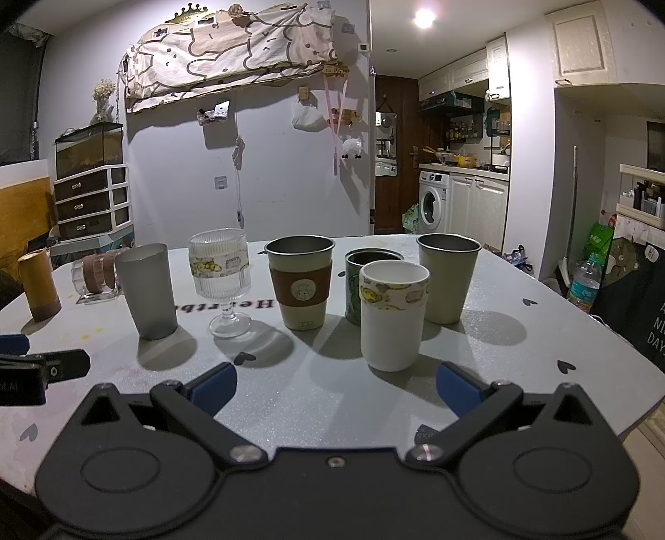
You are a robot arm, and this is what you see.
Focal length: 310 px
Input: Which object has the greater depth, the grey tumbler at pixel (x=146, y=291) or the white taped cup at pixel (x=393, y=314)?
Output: In this photo, of the grey tumbler at pixel (x=146, y=291) and the white taped cup at pixel (x=393, y=314), the more distant one is the grey tumbler.
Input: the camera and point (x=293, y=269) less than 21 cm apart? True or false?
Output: false
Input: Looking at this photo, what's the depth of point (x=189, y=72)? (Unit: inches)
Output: Point (x=189, y=72) lies at roughly 37.7 in from the camera.
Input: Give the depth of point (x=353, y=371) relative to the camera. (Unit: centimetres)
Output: Seen from the camera, point (x=353, y=371) lies at a depth of 30.6 cm.
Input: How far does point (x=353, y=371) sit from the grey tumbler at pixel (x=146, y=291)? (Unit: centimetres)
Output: distance from the grey tumbler at pixel (x=146, y=291) to point (x=353, y=371) is roughly 26.0 cm
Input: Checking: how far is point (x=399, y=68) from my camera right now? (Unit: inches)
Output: From the viewpoint of this photo, point (x=399, y=68) is 102.4 in away.
